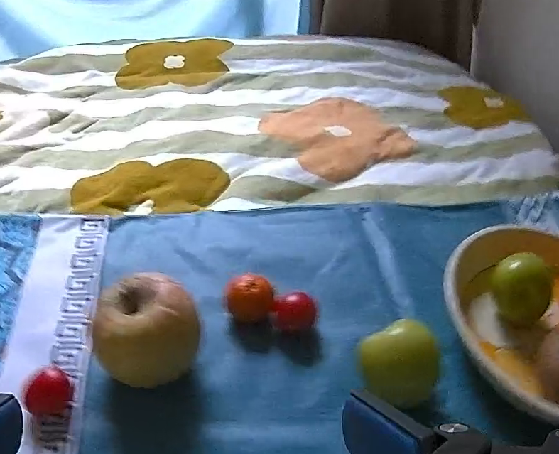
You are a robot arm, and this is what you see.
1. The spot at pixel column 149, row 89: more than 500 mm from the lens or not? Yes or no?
Yes
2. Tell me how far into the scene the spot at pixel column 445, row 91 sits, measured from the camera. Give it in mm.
1187 mm
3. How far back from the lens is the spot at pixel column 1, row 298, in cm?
37.4 cm
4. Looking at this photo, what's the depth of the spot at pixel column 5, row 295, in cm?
37.6 cm
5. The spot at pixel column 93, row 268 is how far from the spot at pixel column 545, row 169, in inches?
32.4 in
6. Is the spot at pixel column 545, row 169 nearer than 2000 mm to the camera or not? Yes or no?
Yes
